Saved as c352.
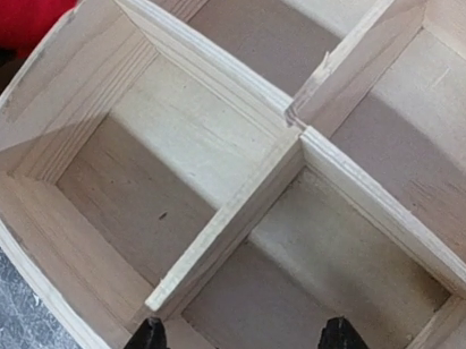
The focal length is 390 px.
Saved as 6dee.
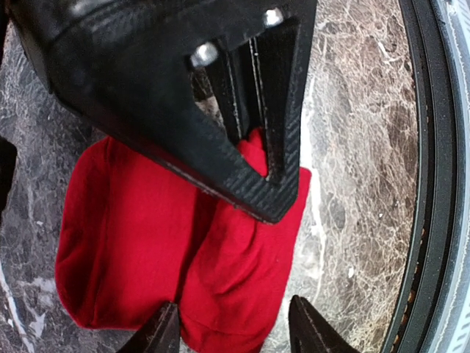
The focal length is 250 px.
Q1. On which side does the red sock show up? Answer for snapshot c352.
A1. Left.

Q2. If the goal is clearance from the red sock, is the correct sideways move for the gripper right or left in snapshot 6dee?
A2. Right.

